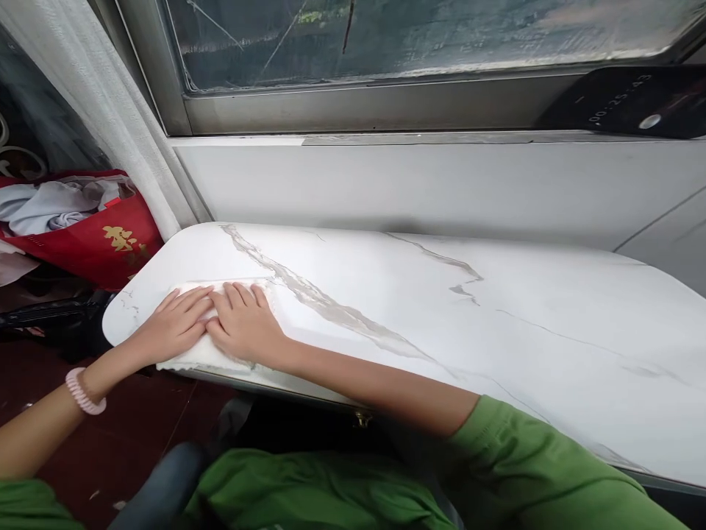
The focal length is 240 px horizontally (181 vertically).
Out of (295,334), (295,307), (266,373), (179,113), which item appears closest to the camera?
(266,373)

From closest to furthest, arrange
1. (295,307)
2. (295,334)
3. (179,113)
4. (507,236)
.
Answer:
(295,334)
(295,307)
(179,113)
(507,236)

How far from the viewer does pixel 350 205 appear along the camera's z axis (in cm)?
50.9

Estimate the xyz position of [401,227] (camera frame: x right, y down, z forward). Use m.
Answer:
(0.086, -0.099, 0.558)

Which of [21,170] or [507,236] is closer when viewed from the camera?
[21,170]

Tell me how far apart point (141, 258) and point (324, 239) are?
1.266ft

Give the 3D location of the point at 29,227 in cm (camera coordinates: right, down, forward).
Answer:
(-47.4, -8.4, 19.9)

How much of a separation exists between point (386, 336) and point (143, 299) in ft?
1.196

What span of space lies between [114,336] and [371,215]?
1.740 ft

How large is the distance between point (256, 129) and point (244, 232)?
27.9 cm

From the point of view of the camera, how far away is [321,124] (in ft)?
1.566

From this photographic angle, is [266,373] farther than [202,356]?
Yes

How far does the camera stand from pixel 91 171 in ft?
1.038

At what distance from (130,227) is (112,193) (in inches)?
4.66

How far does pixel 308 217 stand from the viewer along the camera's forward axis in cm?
52.1

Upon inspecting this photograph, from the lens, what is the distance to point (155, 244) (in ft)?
1.259

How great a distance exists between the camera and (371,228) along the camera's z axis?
549 mm

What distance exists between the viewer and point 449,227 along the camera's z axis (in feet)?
1.869

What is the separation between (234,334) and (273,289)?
132 millimetres

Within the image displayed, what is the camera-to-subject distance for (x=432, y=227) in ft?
1.854

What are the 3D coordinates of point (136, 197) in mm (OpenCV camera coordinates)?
(-356, -163, 306)

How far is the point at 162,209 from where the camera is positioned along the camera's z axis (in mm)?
371

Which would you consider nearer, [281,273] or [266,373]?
[266,373]
